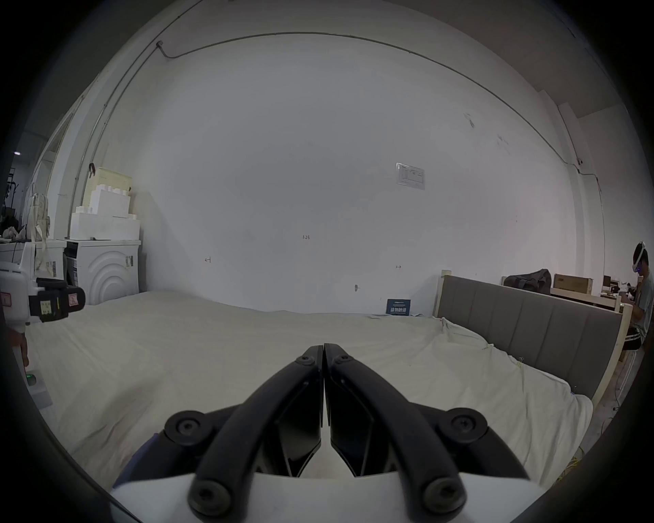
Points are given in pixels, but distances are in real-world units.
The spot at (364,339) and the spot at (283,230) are 30.4 inches apart.
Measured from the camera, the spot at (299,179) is 44.7 inches away.
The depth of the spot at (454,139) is 47.0 inches.
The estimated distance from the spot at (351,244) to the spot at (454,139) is 51.7 inches.
